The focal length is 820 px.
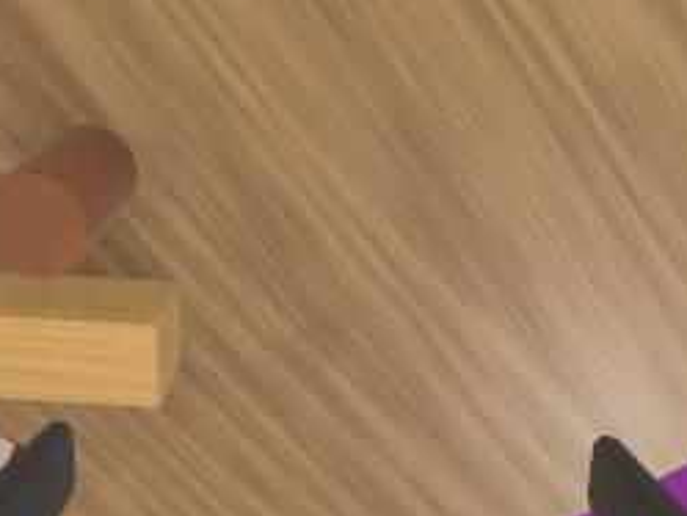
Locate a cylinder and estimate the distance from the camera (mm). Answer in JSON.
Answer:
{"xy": [56, 202], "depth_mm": 240}

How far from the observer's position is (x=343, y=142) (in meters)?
0.29

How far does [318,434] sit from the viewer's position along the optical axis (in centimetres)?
33.6

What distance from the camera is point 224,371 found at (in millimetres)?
326

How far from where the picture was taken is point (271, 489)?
0.35 m

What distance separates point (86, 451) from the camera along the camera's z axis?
0.34 metres

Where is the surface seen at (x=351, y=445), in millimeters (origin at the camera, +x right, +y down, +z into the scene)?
(3, 77, 338)

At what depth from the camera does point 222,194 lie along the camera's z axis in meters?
0.30

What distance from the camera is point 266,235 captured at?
0.992 feet

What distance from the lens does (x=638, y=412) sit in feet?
1.07

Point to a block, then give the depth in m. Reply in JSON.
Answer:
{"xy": [45, 338], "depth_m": 0.283}
